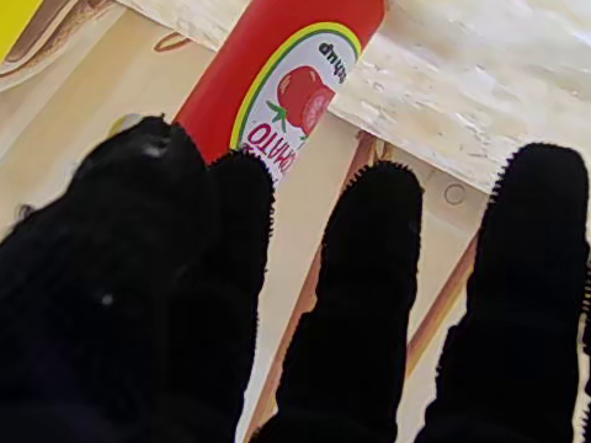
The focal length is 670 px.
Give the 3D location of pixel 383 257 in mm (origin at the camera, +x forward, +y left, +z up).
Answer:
(135, -17, -7)

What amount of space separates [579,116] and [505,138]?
0.227 feet

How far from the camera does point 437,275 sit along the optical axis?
0.46 meters

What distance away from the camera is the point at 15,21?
1.088ft

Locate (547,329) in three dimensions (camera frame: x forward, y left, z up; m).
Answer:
(0.118, -0.043, -0.018)

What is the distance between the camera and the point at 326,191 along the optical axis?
0.48m

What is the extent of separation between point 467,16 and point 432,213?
0.26 meters

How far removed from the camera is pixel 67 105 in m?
0.51

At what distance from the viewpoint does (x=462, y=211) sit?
0.47m

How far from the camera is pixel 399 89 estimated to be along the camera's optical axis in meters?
0.34

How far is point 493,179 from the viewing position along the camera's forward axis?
39.6cm

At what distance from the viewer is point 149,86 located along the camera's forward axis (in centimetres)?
50.6

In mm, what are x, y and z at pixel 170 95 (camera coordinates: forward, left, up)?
(503, 95, 96)

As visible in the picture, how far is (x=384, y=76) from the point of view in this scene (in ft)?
1.08
